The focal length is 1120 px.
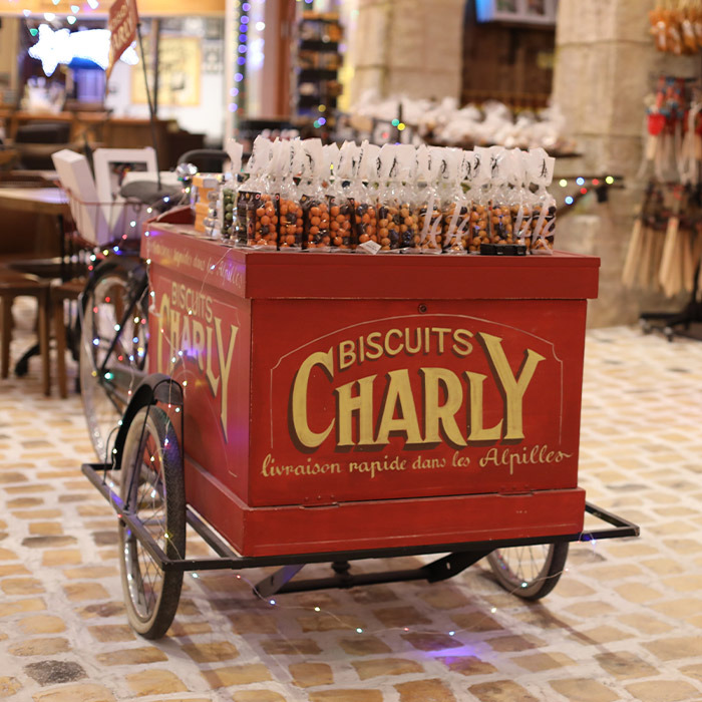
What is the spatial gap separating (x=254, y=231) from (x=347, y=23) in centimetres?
1055

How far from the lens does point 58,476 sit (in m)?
4.64

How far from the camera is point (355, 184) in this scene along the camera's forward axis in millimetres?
2887

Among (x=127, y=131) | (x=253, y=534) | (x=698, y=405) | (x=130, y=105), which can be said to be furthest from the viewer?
(x=130, y=105)

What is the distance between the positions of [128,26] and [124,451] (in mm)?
1514

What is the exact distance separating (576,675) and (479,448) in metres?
0.69

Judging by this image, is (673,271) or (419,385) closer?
(419,385)

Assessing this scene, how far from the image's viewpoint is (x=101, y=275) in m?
4.50

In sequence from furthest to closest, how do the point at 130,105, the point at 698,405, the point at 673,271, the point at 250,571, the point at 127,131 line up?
the point at 130,105 → the point at 127,131 → the point at 673,271 → the point at 698,405 → the point at 250,571

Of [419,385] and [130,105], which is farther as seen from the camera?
[130,105]

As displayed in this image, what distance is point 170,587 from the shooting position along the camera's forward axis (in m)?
2.88

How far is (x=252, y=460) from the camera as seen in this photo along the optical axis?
2684 millimetres

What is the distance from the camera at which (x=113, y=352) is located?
4.51 meters

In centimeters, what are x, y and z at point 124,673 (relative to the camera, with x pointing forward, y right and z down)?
(288, -58, 83)

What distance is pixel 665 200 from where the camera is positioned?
27.9ft

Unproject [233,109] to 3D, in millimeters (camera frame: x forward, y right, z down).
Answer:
(14875, -1562, -3197)

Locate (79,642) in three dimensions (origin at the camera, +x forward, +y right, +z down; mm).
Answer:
(3066, -741, 796)

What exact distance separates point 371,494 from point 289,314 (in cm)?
50

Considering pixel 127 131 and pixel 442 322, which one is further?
pixel 127 131

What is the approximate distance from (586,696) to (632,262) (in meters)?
5.73

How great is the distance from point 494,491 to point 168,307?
1.17m

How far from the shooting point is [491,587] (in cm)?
363

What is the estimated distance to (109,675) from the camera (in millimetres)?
2871
